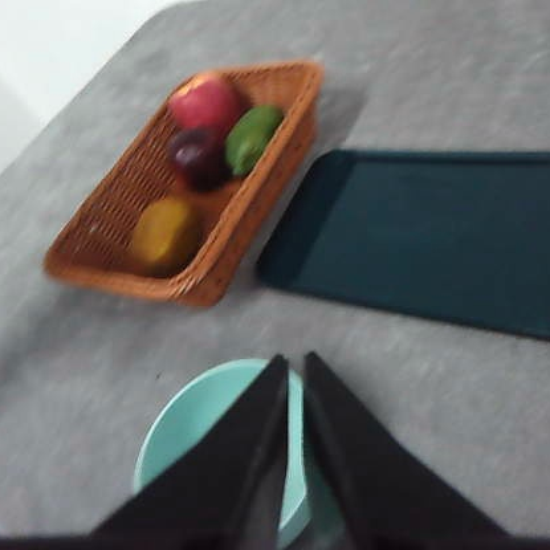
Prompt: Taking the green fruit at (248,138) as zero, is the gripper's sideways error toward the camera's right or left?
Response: right

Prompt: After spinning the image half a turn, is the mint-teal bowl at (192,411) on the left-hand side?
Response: no

